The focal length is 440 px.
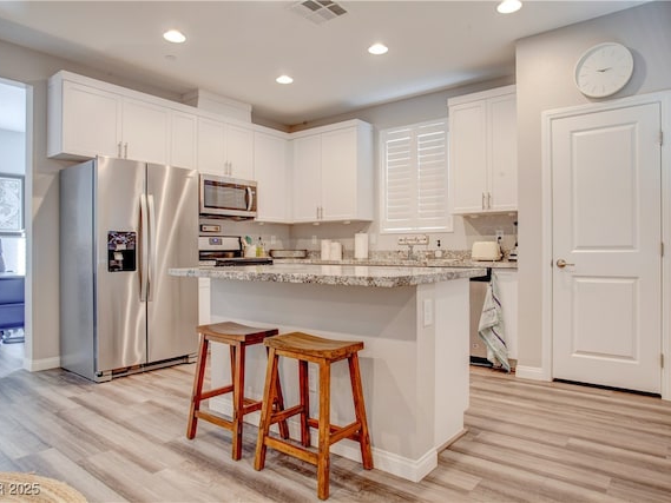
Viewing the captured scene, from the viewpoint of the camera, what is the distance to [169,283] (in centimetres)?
407

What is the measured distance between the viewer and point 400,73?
171 inches

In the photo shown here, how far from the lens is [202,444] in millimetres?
2405

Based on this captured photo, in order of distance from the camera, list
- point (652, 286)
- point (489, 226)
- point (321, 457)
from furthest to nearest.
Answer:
point (489, 226)
point (652, 286)
point (321, 457)

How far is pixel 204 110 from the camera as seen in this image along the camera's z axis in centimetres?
483

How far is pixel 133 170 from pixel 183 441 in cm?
237

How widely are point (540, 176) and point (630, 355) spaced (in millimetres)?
1484

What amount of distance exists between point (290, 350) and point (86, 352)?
2.53m

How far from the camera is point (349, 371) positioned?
2.14m

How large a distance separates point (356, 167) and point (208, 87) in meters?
1.82

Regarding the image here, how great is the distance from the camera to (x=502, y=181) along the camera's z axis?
4.08 meters

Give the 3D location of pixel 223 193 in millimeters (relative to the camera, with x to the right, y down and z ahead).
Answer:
(-1175, -608, 4703)

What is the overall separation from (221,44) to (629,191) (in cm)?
340

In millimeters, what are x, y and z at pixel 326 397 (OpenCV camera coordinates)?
(-39, 623, 1890)

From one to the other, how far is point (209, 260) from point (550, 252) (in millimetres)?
3236

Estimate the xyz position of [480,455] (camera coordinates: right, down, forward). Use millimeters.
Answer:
(732, 1028, 2207)

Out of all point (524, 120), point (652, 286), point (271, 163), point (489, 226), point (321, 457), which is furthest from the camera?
point (271, 163)

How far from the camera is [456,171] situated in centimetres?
436

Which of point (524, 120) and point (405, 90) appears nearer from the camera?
point (524, 120)

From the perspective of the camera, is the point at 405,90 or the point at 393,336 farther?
the point at 405,90

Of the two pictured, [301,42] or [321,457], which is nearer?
[321,457]

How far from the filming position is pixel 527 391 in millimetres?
3206

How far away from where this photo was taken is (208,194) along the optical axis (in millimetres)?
4523
